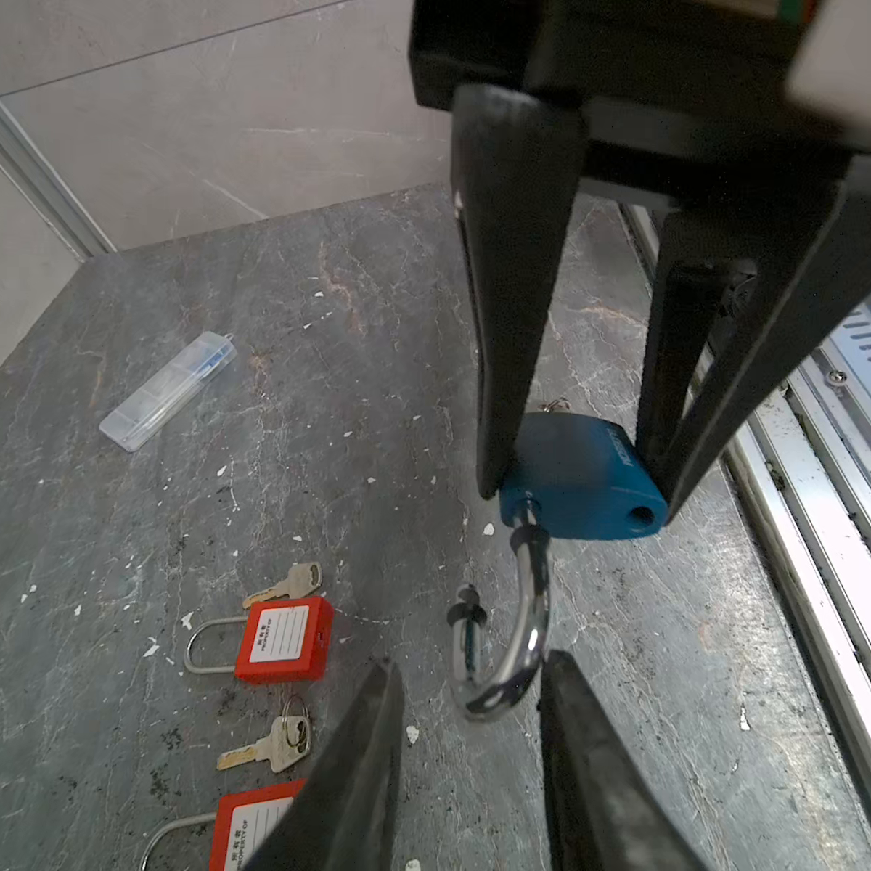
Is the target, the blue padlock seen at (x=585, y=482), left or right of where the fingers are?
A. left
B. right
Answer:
B
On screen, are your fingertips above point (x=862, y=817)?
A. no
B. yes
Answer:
B
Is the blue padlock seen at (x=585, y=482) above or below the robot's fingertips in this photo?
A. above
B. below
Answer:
A
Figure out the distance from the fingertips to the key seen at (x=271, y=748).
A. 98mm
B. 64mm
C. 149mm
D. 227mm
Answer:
D
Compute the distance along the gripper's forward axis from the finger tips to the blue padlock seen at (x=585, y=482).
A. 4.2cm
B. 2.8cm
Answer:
B
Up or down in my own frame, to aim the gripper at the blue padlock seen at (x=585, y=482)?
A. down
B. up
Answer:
B
